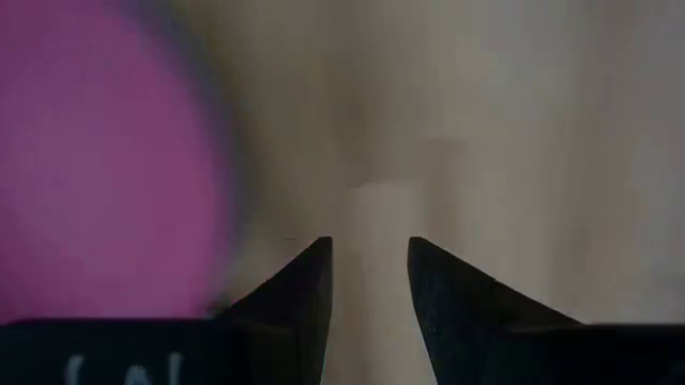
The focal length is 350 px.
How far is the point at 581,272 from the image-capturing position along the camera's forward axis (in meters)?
0.219

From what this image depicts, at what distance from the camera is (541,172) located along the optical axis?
20.0cm

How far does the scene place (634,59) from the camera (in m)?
0.173

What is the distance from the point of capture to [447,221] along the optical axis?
8.62 inches

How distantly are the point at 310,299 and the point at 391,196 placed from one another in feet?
0.513

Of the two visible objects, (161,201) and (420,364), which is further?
(420,364)

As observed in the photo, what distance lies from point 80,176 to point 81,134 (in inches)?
0.97

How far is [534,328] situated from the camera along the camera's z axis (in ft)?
0.181

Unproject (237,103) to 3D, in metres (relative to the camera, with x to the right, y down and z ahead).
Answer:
(-0.066, -0.056, 0.210)

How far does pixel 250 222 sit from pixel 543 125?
190mm

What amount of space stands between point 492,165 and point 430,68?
0.218 feet

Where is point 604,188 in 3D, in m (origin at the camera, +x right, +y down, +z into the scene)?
(0.150, -0.004, 0.198)

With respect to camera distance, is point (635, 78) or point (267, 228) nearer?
point (635, 78)

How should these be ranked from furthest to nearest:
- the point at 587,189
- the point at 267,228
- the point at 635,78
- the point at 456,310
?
the point at 267,228 > the point at 587,189 > the point at 635,78 > the point at 456,310

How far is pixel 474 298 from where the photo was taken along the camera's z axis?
67 millimetres

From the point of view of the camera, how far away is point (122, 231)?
0.200 meters

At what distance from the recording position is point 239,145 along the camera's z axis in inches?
8.65
